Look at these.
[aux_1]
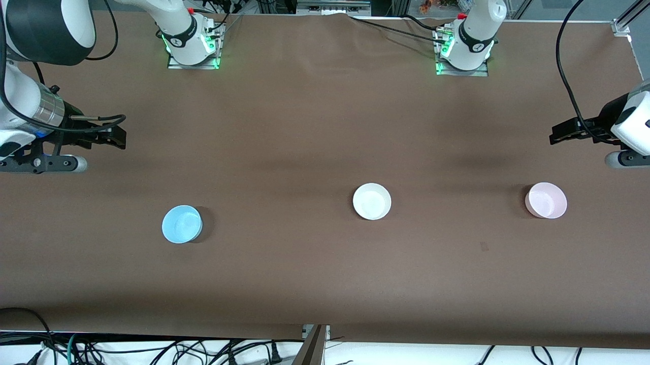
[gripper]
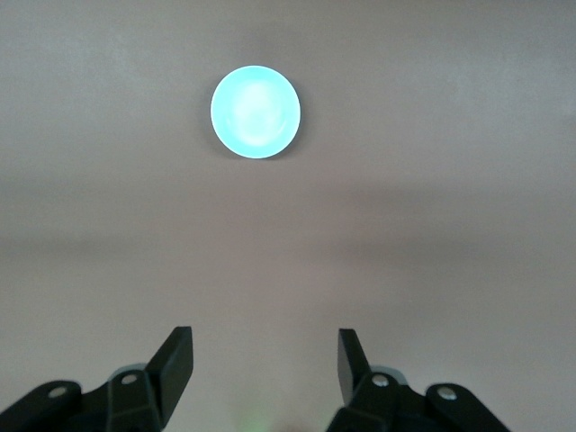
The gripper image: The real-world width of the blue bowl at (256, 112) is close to 12.4 centimeters.
